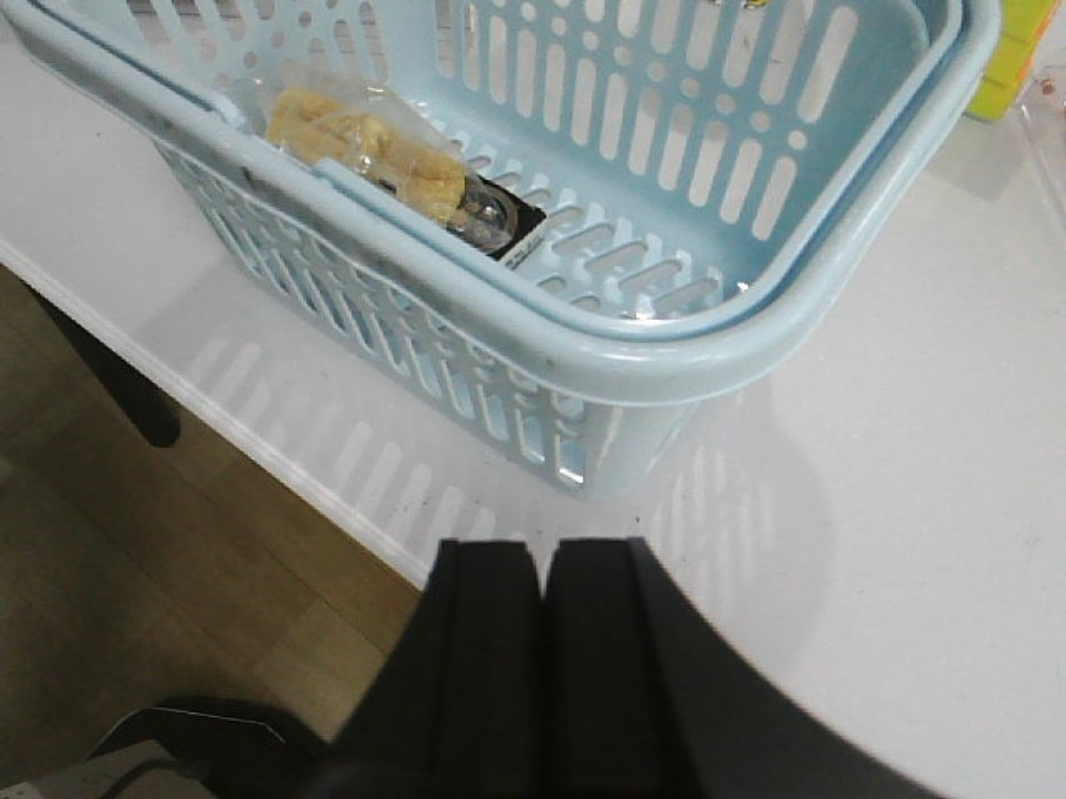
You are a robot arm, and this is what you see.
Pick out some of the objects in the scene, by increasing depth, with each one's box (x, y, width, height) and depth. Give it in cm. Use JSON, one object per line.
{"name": "clear plastic snack bag", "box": [260, 63, 258, 192], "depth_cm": 39.3}
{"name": "light blue plastic basket", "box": [0, 0, 999, 498], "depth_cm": 41.8}
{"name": "yellow green box", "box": [968, 0, 91, 120], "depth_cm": 49.7}
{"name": "clear plastic snack bag", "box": [1018, 50, 48, 173], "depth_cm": 50.7}

